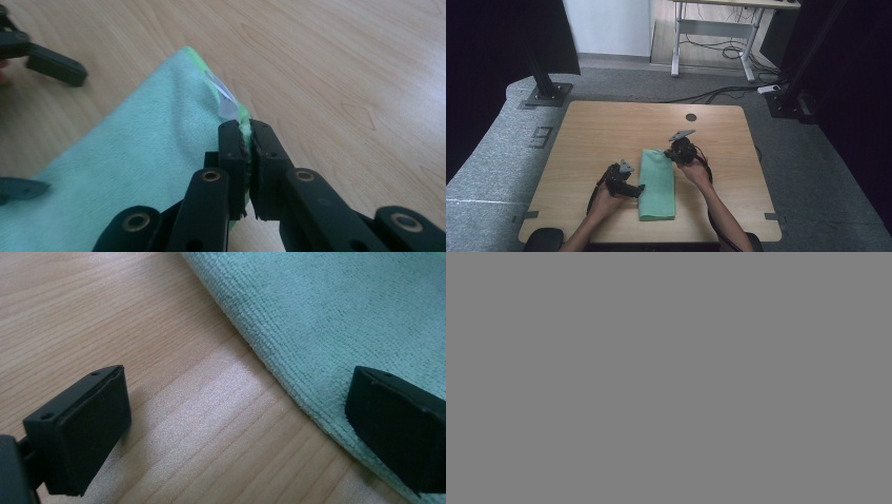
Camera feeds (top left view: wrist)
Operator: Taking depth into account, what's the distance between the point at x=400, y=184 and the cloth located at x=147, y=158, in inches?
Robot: 7.0 in
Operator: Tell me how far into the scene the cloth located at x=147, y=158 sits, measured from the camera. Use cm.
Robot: 15.9 cm
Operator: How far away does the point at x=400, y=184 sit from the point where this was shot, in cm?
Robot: 15.8 cm
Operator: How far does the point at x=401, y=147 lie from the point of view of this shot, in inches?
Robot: 6.7 in
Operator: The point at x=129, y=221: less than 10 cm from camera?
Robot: yes
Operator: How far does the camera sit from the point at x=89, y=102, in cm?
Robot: 19.3 cm
